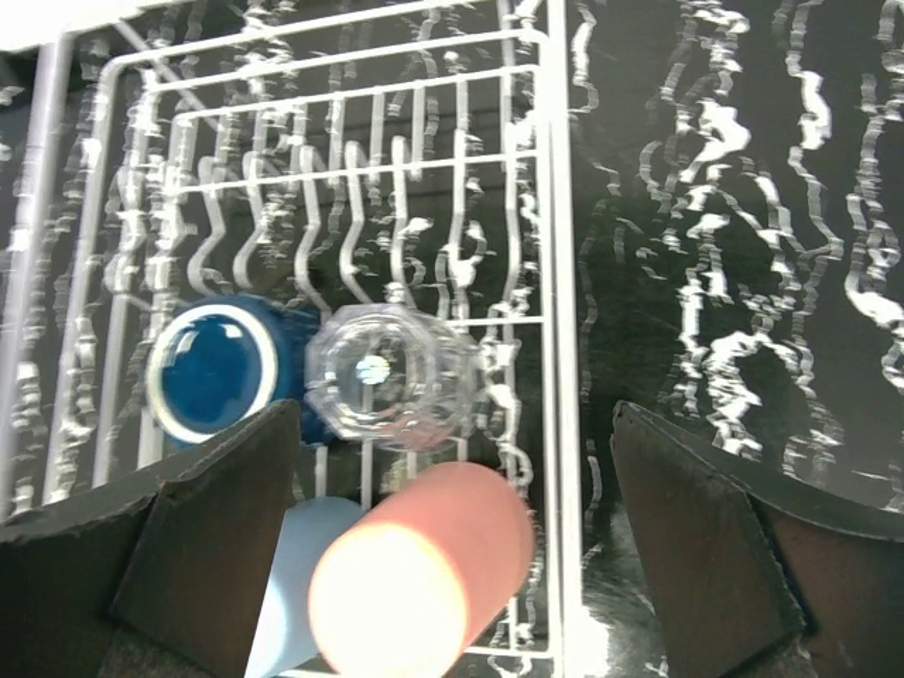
In the gripper's forward direction, the gap from the tips to the light blue cup at (315,523) measures 1.4 inches.
Measured sideways from the fingers, the position of the salmon-pink cup at (418,578) is 0.5 inches to the left.
To grasp the light blue cup at (315,523), the jaws have to slide left.
